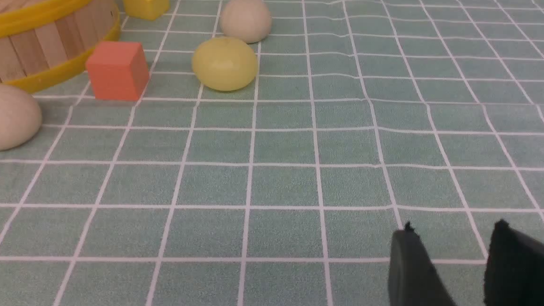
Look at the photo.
Operator: The surface at (408, 25) is further than the surface at (492, 168) by how much? Answer in inches. Number only.
Robot: 6.4
Operator: Can you tell if the surface at (513, 194) is closer to the camera than the surface at (459, 4)?
Robot: yes
Operator: What distance is the surface at (347, 150) from the camera at? Answer in inches. Number only.
Robot: 12.6
Operator: Is the camera more than 30 inches away from the surface at (543, 141)?
Robot: no
Operator: Camera-to-surface at (209, 118) range? Answer in inches. Number only.
Robot: 13.7
